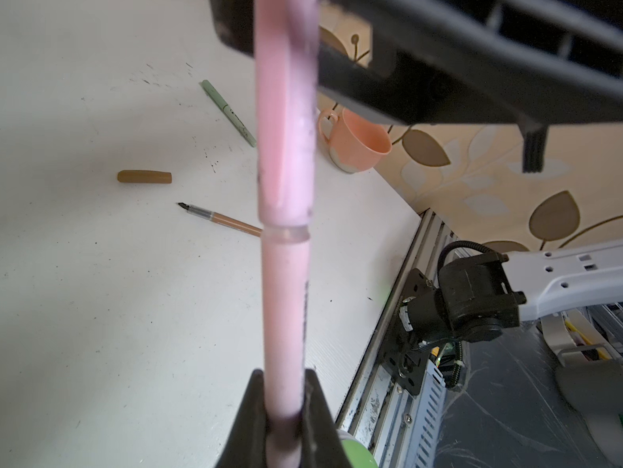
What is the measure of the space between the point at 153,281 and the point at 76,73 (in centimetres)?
29.3

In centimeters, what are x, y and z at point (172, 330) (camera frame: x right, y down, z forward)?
(-13.9, 9.0, 24.9)

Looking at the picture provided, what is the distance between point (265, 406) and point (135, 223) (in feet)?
0.92

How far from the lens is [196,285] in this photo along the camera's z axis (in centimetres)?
28.2

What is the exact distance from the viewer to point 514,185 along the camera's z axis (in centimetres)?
57.0

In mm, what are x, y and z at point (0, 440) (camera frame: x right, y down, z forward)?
(-216, 134, 161)

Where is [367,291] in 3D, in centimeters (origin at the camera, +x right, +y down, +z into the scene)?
(8.5, 8.4, 42.1)

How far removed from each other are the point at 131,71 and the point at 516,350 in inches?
32.17

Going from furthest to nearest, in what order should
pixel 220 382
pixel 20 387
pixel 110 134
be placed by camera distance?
1. pixel 110 134
2. pixel 220 382
3. pixel 20 387

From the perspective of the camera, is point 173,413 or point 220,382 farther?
point 220,382

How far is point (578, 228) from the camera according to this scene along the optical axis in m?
0.56

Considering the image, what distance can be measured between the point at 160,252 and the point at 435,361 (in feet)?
1.38

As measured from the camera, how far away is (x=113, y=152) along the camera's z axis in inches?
11.72

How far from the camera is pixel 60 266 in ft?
0.73

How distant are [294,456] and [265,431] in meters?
0.01

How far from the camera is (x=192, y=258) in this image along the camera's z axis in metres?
0.29

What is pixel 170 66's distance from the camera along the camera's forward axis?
16.49 inches

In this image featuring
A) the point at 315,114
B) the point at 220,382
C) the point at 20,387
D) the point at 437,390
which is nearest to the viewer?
the point at 315,114

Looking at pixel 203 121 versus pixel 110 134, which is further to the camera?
pixel 203 121

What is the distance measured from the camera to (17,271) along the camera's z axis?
0.665 feet

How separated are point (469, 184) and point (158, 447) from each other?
66.7 cm

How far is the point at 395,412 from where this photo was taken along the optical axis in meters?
0.34

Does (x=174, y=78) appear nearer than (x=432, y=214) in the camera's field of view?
Yes
